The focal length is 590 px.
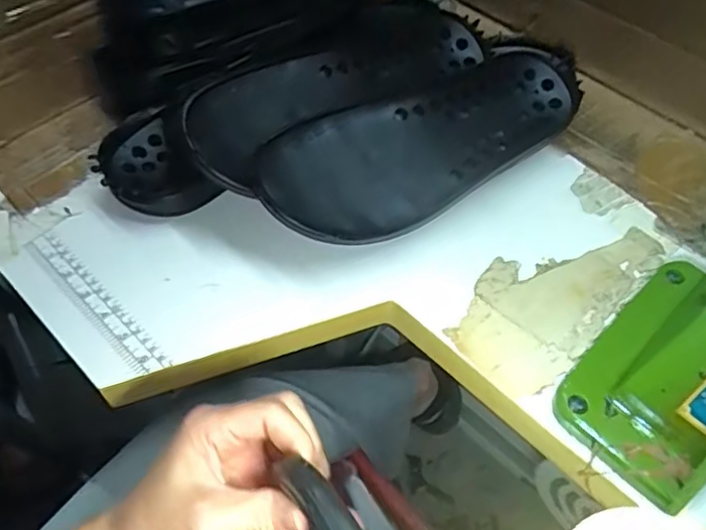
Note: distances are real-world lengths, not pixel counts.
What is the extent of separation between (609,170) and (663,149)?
0.059m

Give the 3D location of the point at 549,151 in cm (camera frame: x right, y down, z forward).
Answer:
(18.6, -10.7, 56.2)

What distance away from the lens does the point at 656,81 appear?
23.64 inches

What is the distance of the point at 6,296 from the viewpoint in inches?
43.98

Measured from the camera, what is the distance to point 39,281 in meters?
0.468

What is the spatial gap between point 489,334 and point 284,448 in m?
0.216

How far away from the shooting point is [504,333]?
1.526ft

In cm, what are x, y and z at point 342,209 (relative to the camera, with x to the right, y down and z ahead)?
(-0.8, -4.4, 46.3)

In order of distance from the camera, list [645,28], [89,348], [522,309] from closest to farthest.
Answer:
[89,348]
[522,309]
[645,28]

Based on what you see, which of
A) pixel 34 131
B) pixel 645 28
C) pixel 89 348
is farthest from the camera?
pixel 645 28

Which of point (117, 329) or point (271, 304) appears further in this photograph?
point (271, 304)

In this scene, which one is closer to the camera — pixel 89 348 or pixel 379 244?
pixel 89 348

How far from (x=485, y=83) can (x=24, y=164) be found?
0.419 meters

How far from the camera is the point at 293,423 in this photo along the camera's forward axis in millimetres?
315

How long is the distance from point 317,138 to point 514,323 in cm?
21.6

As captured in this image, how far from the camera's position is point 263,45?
1.887 feet

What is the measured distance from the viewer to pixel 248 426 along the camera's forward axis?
12.43 inches

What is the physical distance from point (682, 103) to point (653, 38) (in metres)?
0.073

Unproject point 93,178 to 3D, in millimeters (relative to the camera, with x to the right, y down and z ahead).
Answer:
(-225, -75, 514)

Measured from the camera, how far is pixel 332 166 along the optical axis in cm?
47.3

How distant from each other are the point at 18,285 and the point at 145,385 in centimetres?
13.4

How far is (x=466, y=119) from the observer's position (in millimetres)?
525

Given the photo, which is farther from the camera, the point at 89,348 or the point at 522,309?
the point at 522,309
